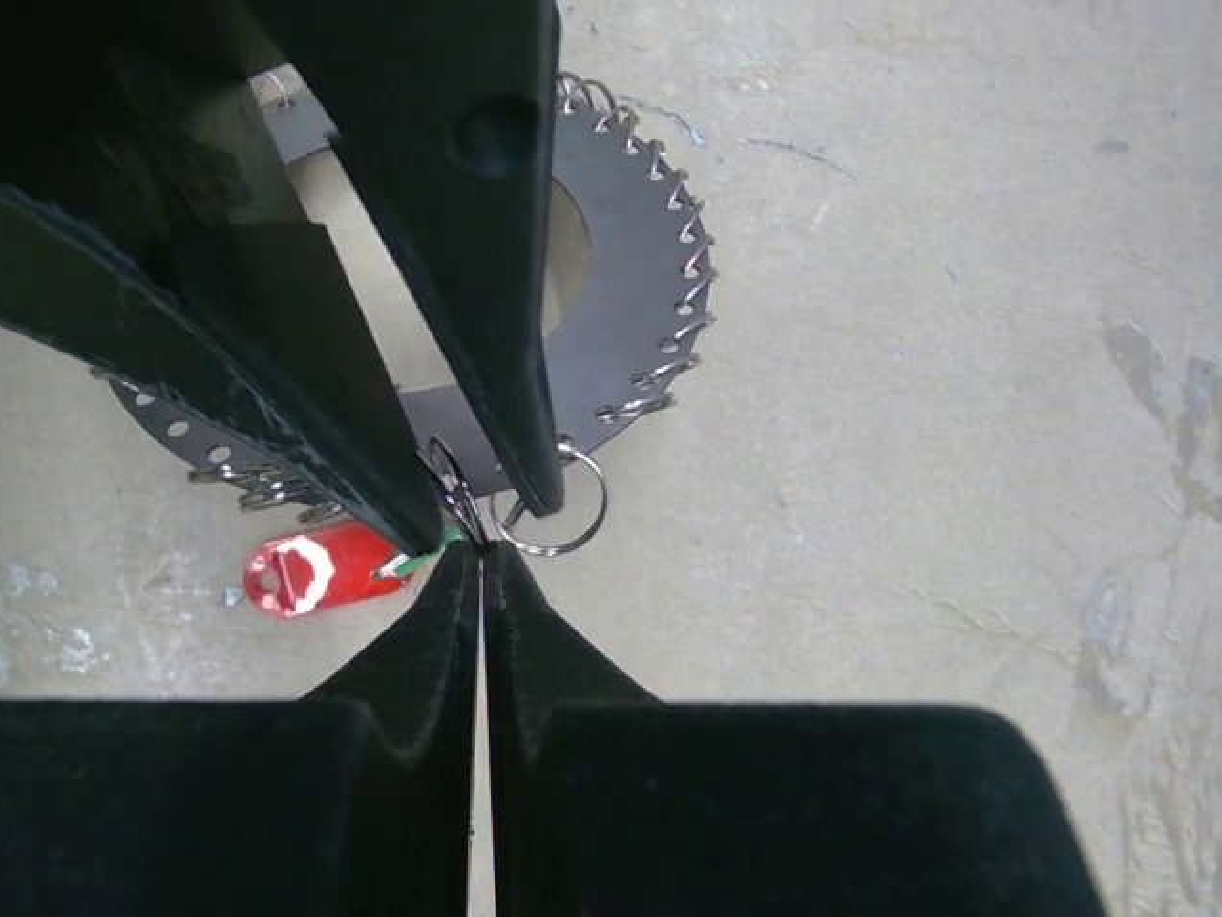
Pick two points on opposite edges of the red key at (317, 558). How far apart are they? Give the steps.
Physical size ~ 2.1 cm
Endpoints: (311, 532), (329, 606)
Apparent size = sqrt((329 - 311)**2 + (606 - 532)**2) = 76 px
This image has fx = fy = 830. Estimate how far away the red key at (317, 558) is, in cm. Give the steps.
Depth = focal length * physical size / apparent size = 830 * 2.1 / 76 = 22.9 cm
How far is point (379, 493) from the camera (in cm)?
12.0
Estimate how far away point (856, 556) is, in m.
0.244
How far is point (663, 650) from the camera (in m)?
0.241
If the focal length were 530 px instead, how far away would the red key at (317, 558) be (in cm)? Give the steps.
Depth = focal length * physical size / apparent size = 530 * 2.1 / 76 = 14.6 cm
